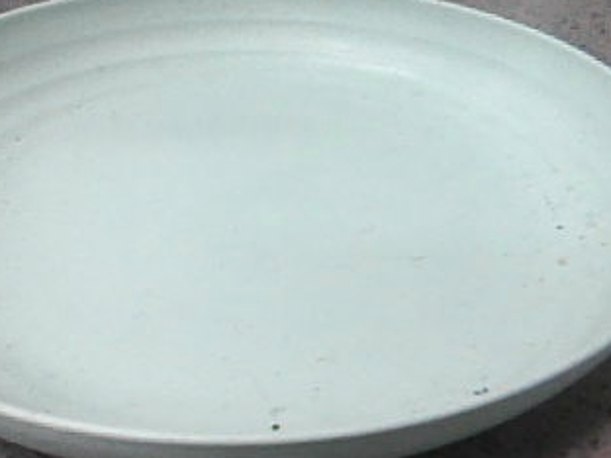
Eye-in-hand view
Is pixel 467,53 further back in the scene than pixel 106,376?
yes
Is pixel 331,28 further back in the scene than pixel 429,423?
yes
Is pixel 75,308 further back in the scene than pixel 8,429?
yes
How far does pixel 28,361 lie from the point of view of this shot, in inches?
7.8
